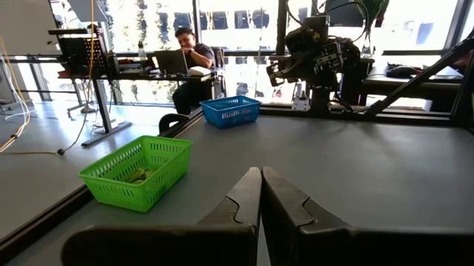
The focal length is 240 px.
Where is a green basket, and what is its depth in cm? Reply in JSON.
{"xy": [152, 152], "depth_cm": 47.1}
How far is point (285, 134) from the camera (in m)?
0.609
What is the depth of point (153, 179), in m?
0.342
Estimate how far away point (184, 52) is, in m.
2.339
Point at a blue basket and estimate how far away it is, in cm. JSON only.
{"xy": [232, 111], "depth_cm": 65.3}
